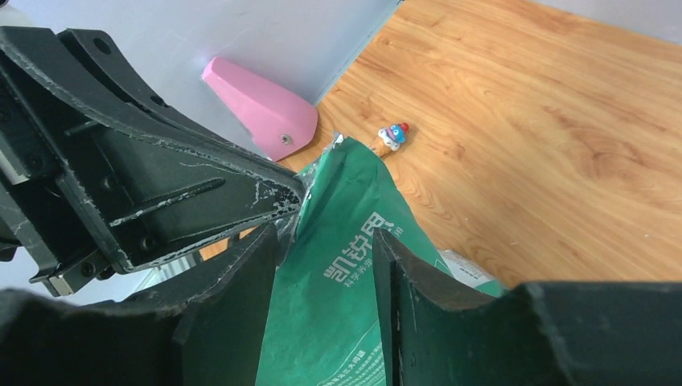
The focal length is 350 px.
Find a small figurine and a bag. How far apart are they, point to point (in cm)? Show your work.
Small figurine: at (389, 138), depth ≈ 51.9 cm
Bag: at (320, 351), depth ≈ 17.0 cm
Gap in the image plane ≈ 18.0 cm
Depth gap = 51.9 − 17.0 = 34.9 cm
Straight-line distance = √(gap in the image plane² + depth gap²) = √(18.0² + 34.9²) = 39.3 cm
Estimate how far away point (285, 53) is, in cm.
62.5
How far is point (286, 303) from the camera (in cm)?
16.2
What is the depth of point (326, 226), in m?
0.16
